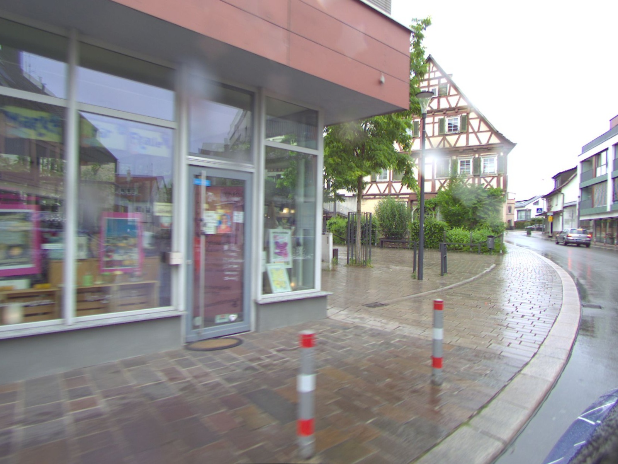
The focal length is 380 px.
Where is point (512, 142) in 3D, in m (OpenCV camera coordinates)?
(13.31, -5.69, 26.16)

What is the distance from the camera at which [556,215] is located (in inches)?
2132

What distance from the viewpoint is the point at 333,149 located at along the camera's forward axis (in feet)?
40.9

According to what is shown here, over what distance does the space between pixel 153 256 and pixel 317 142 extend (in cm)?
304

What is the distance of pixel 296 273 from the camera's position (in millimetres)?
6464

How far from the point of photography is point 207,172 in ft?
15.8

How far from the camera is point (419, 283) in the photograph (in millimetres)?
10013

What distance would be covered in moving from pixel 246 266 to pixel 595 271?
14.0 m

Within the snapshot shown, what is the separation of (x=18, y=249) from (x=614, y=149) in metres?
45.0

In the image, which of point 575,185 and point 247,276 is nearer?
point 247,276

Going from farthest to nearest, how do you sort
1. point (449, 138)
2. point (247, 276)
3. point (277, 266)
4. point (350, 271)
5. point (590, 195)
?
point (590, 195) → point (449, 138) → point (350, 271) → point (277, 266) → point (247, 276)

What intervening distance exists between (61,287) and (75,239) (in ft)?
1.77

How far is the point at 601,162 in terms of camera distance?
131 feet

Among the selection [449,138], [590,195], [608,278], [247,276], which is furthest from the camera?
[590,195]

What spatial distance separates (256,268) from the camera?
5323 mm

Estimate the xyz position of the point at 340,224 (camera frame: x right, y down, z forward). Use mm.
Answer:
(2126, -526, 26254)

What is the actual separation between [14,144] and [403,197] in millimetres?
25392

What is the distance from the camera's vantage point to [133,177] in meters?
4.19

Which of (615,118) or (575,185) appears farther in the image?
(575,185)

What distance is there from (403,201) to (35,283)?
27645 mm

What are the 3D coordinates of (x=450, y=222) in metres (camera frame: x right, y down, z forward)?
(8.83, -0.55, 24.82)

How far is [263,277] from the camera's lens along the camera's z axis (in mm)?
6117
